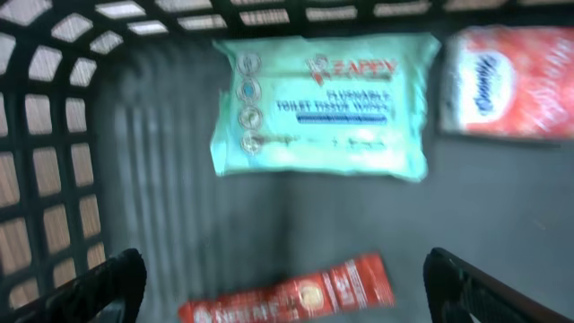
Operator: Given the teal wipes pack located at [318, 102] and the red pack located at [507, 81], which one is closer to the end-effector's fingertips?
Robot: teal wipes pack
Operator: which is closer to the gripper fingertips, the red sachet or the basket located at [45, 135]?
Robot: red sachet
